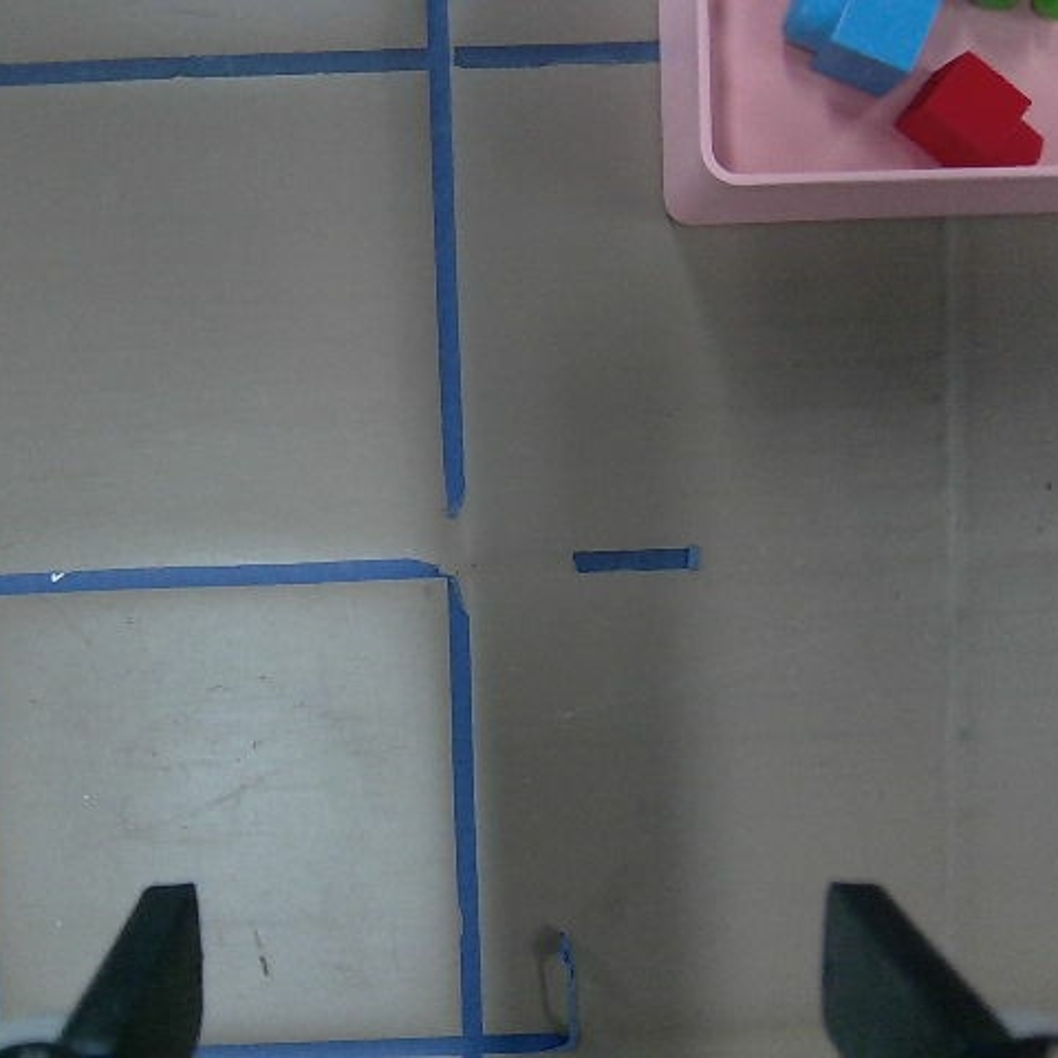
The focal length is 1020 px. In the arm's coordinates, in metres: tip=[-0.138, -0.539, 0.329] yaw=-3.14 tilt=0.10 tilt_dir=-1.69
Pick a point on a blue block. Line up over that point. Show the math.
Blue block: at (871, 49)
Going straight down, the gripper lands at: (464, 641)
Offset right in the image ≈ 0.181 m
Offset up in the image ≈ 0.260 m
Image right, in the arm's axes = (cos(yaw), sin(yaw)) = (cos(-3.14), sin(-3.14)) = (-1.000, -0.002)
Image up, in the arm's axes = (-sin(yaw), cos(yaw)) = (0.002, -1.000)
Move = offset right × image right + offset up × image up = 0.181 × (-1.000, -0.002) + 0.260 × (0.002, -1.000) = (-0.180, -0.260) m
Target = tip + move = (-0.138, -0.539) + (-0.180, -0.260) = (-0.318, -0.799) m
Length of the move = √((-0.180)² + (-0.260)²) = 0.316 m
Already lined up (within 0.02 m)? 0.316 ≥ 0.02, so no
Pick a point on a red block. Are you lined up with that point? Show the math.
Red block: at (966, 111)
Going straight down, the gripper lands at: (464, 641)
Offset right in the image ≈ 0.224 m
Offset up in the image ≈ 0.234 m
Image right, in the arm's axes = (cos(yaw), sin(yaw)) = (cos(-3.14), sin(-3.14)) = (-1.000, -0.002)
Image up, in the arm's axes = (-sin(yaw), cos(yaw)) = (0.002, -1.000)
Move = offset right × image right + offset up × image up = 0.224 × (-1.000, -0.002) + 0.234 × (0.002, -1.000) = (-0.224, -0.234) m
Target = tip + move = (-0.138, -0.539) + (-0.224, -0.234) = (-0.362, -0.773) m
Length of the move = √((-0.224)² + (-0.234)²) = 0.324 m
Lined up (within 0.02 m)? 0.324 ≥ 0.02, so no
